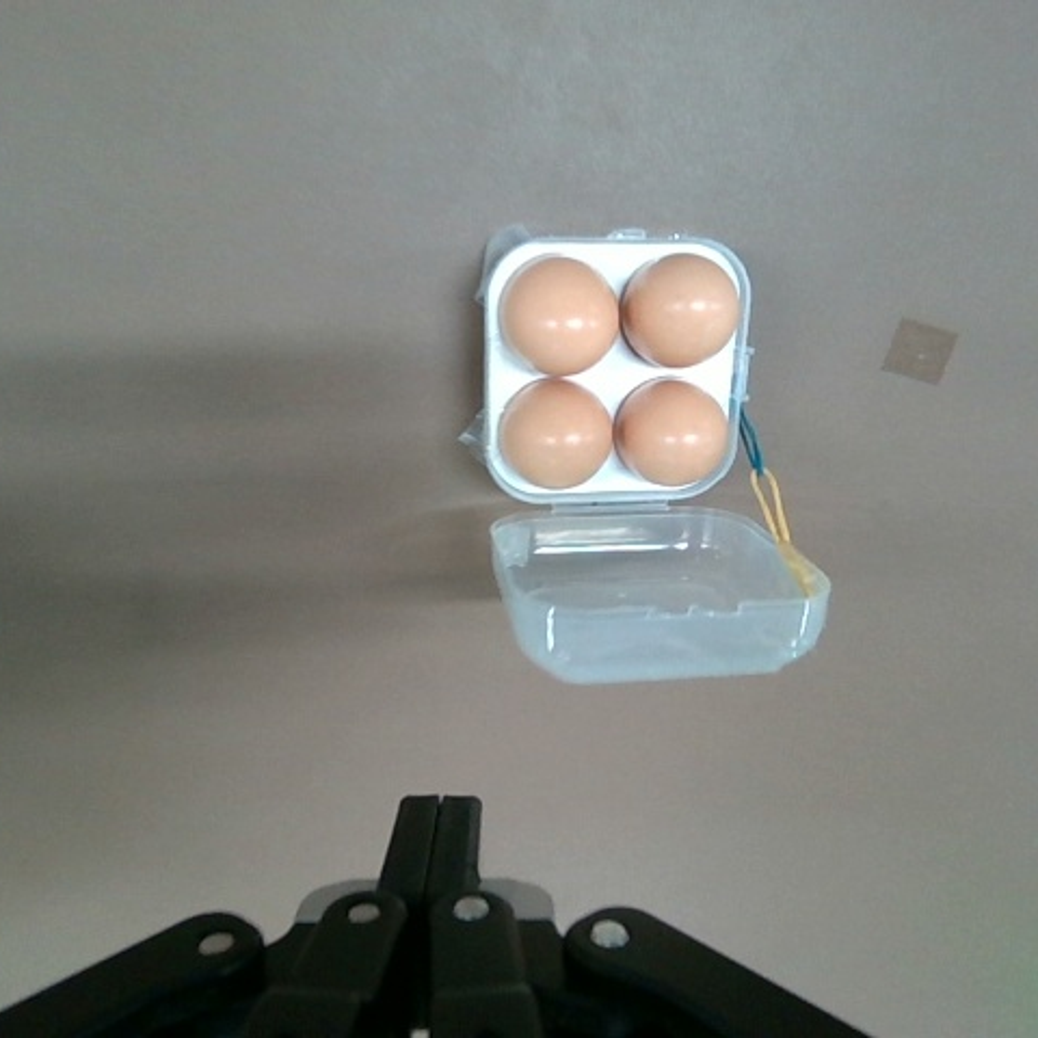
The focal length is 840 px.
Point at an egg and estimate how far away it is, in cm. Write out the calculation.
Location: (682, 303)
Opposite edges: (621, 310), (740, 310)
Apparent span = 740 - 621 = 119 px
Actual span: about 4.3 cm
Distance = focal length * actual span / apparent span = 840 * 4.3 / 119 = 30.4 cm
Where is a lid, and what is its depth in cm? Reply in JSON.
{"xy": [662, 600], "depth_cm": 25.9}
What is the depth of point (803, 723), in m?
0.431
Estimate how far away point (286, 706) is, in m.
0.391
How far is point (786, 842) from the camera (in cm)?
45.7
